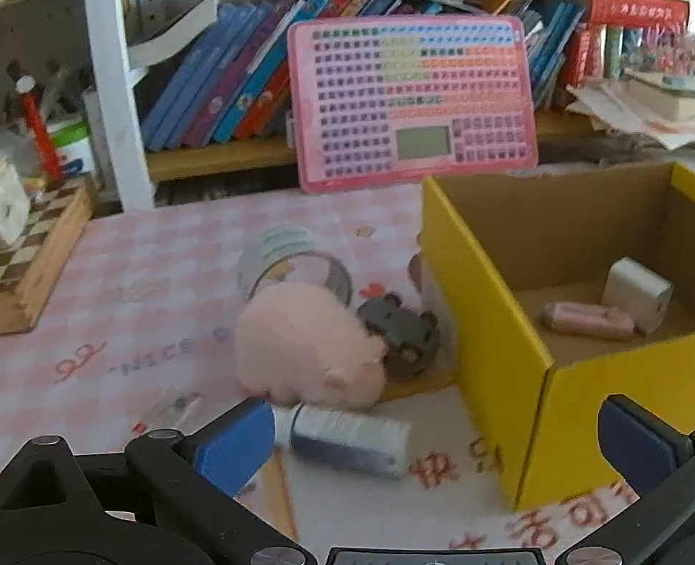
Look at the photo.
Prompt: closer to camera: point <351, 503> or point <657, 221>?
Response: point <351, 503>

Prompt: how far between point <134, 240> and point <305, 124>
In millimeters, please.
Response: 245

Prompt: Find the distance between point <514, 93> and the camera. In millimeters, please.
Response: 668

Prompt: Point <50, 227> is less than 900mm from camera, true? Answer yes or no.
Response: Yes.

Prompt: Where along the depth axis is point <305, 124>, counting from the camera? In millimeters, please.
Response: 639

Prompt: How much distance lies between point <351, 503> and point <50, 227>, point to point? In millimeters, please.
Response: 447

Prompt: which one is more distant point <425, 322> or point <134, 240>
Response: point <134, 240>

